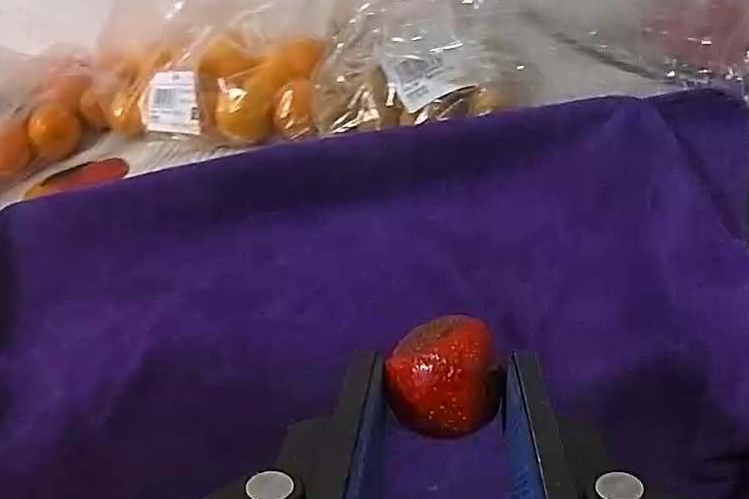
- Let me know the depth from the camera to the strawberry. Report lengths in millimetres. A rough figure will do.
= 107
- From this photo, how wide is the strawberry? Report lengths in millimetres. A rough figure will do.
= 21
